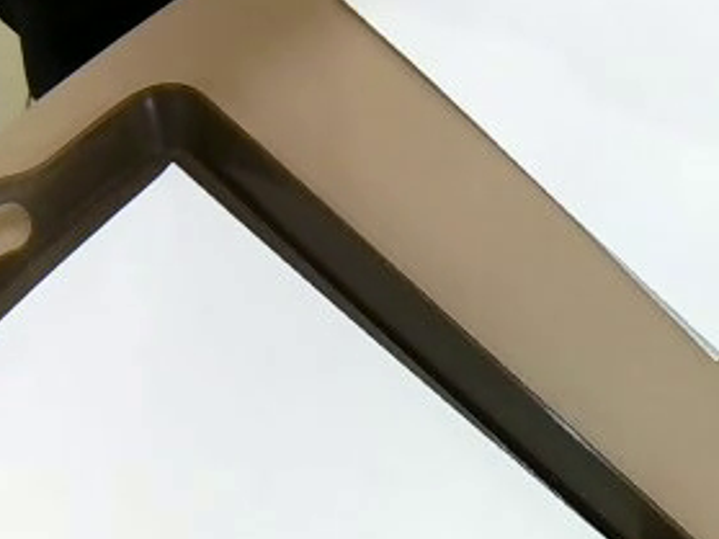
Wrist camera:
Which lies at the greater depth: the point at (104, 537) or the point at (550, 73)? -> For the point at (104, 537) versus the point at (550, 73), the deeper object is the point at (550, 73).
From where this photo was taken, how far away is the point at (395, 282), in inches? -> The range from the camera to the point at (395, 282) is 16.9 inches.
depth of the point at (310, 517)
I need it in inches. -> The z-distance from the camera to the point at (310, 517) is 15.6 inches.
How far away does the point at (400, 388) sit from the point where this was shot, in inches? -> The point at (400, 388) is at a depth of 16.7 inches.
